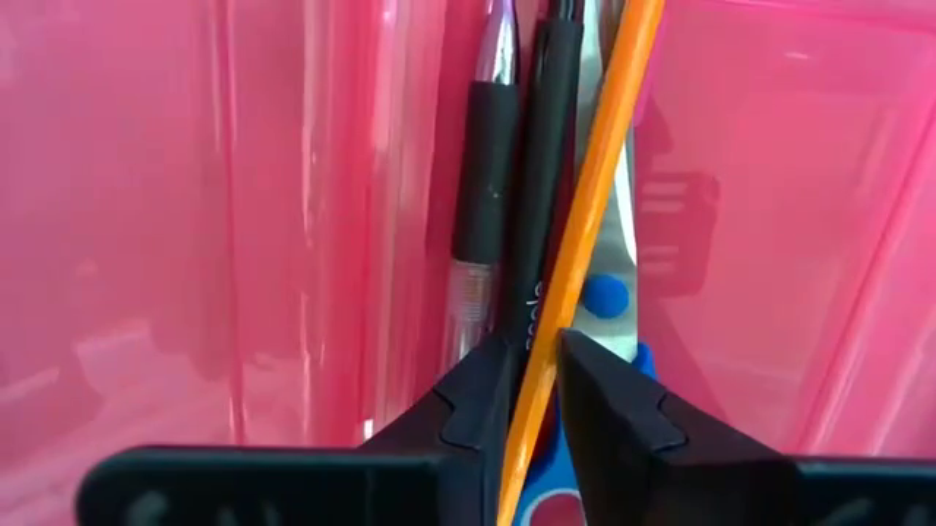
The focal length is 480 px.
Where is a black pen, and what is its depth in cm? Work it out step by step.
Pixel: (492, 117)
Edges: (459, 182), (507, 187)
Span in the image = √((507 - 459)² + (187 - 182)²) = 48 px
Physical span ≈ 1.1 cm
Distance from the camera = focal length × physical span / span in the image = 480 × 1.1 / 48 = 11.0 cm
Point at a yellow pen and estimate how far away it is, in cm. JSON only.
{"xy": [534, 392], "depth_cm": 10.4}
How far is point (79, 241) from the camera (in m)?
0.11
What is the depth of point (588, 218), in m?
0.10
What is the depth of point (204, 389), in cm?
12.7
